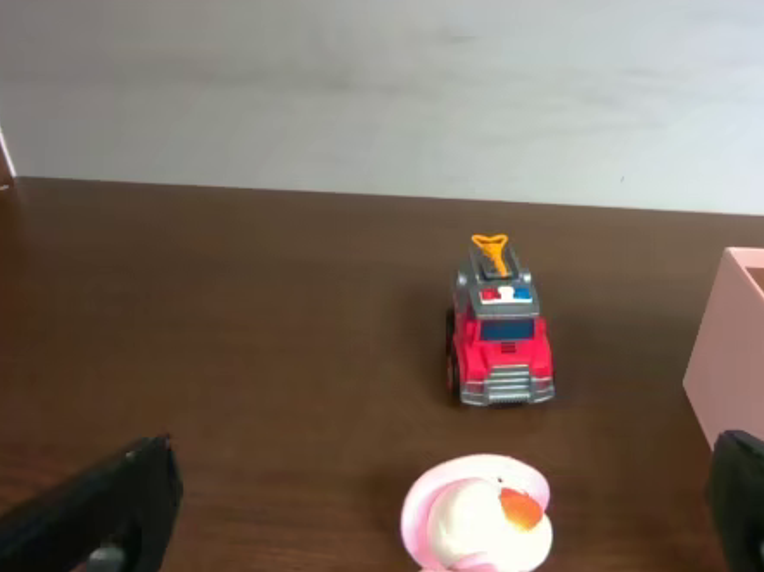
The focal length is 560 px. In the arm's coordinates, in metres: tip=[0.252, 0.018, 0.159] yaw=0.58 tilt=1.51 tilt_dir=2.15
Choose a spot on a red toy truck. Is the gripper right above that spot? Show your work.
Red toy truck: at (496, 337)
Spot straight below the gripper: below the picture
Gap right in the picture ≈ 0.033 m
Gap up in the picture ≈ 0.203 m
Picture right, in the arm's axes = (cos(yaw), sin(yaw)) = (cos(0.58), sin(0.58)) = (0.836, 0.548)
Picture up, in the arm's axes = (-sin(yaw), cos(yaw)) = (-0.548, 0.836)
Move = gap right × picture right + gap up × picture up = 0.033 × (0.836, 0.548) + 0.203 × (-0.548, 0.836) = (-0.084, 0.188) m
Goal = tip + move = (0.252, 0.018) + (-0.084, 0.188) = (0.168, 0.206) m
Distance to move = √((-0.084)² + 0.188²) = 0.206 m
Lined up (within 0.02 m)? 0.206 ≥ 0.02, so no
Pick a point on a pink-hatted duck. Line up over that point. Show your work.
Pink-hatted duck: at (481, 519)
Spot straight below the gripper: below the picture
Gap right in the picture ≈ 0.018 m
Gap up in the picture ≈ 0.081 m
Picture right, in the arm's axes = (cos(yaw), sin(yaw)) = (cos(0.58), sin(0.58)) = (0.836, 0.548)
Picture up, in the arm's axes = (-sin(yaw), cos(yaw)) = (-0.548, 0.836)
Move = gap right × picture right + gap up × picture up = 0.018 × (0.836, 0.548) + 0.081 × (-0.548, 0.836) = (-0.029, 0.078) m
Goal = tip + move = (0.252, 0.018) + (-0.029, 0.078) = (0.223, 0.096) m
Distance to move = √((-0.029)² + 0.078²) = 0.083 m
Lined up before moving (within 0.02 m)? 0.083 ≥ 0.02, so no
